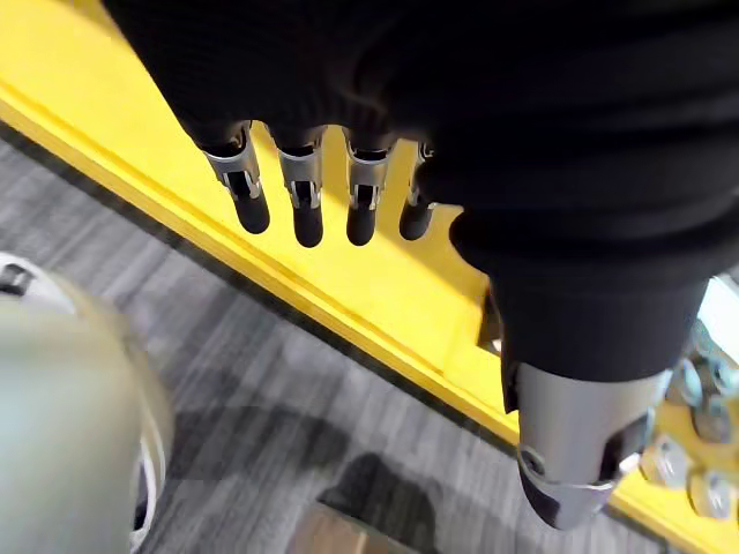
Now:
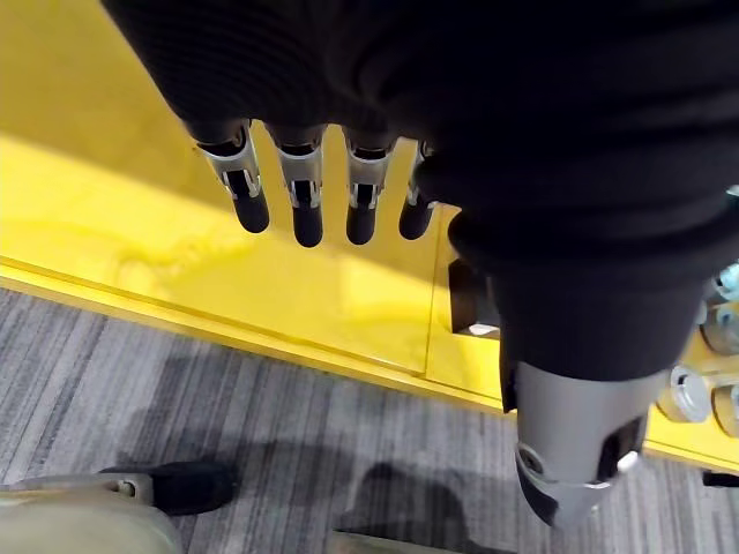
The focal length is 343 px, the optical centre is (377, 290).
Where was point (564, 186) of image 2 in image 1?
on the gripper
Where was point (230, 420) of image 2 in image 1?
[249, 374]
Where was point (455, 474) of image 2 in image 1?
[436, 485]
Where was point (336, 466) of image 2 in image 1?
[332, 443]
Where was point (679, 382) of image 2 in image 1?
[663, 448]
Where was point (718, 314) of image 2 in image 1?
[710, 404]
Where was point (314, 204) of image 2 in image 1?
on the gripper
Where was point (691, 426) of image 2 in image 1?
[665, 491]
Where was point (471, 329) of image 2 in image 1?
[494, 344]
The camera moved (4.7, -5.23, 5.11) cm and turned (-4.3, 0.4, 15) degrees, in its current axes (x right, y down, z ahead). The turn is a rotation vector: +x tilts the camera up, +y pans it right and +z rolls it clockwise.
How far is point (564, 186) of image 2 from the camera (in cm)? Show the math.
Match in image 1: it moves with the camera, so can't triangulate
Depth ~ 5.0 cm
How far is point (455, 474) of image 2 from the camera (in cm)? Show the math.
Match in image 1: (436, 485)
Lens distortion: small
Corrected for the turn = (436, 485) rotated by (4.3, -0.4, -15) degrees = (475, 432)
Shift in y = 432 - 474 = -42 px
Pixels from centre = 432 - 290 = 142 px
Depth = (focal length * move down - pixels from centre * move ahead) / shift = (343 * (-5.23) - 142 * 5.11) / (-42) = (-1793.89 - 725.62) / (-42) = -2519.51 / (-42) = 60.0 cm
